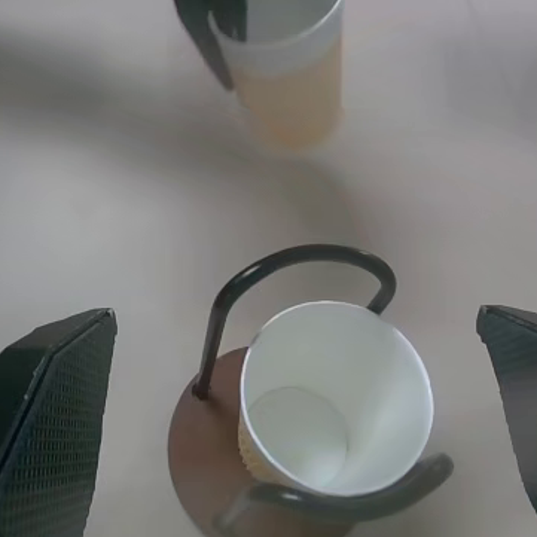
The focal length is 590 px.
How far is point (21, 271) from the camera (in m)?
0.326
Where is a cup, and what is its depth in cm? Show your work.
Position in the image: (287, 64)
Edge pixels: (221, 45), (341, 49)
Size in the image = sqrt((341 - 221)**2 + (49 - 45)**2) = 120 px
Real size ~ 6.2 cm
Distance = focal length * real size / size in the image = 590 * 6.2 / 120 = 30.5 cm
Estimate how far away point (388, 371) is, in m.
0.240
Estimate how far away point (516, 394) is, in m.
0.090
